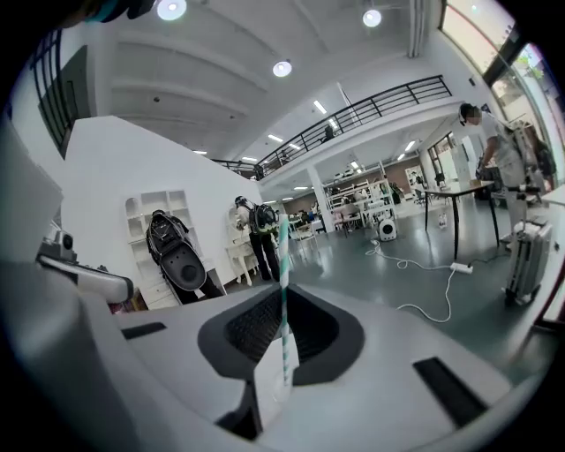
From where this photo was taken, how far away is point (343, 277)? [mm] I'd estimate 1667 mm.
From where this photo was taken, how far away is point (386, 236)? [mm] I'd estimate 2140 mm.
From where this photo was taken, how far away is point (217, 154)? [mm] I'd estimate 7750 mm.
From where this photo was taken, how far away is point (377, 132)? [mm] I'd estimate 2884 mm.
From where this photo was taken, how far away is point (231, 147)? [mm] I'd estimate 7022 mm.
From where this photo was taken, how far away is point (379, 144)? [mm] I'd estimate 3468 mm.
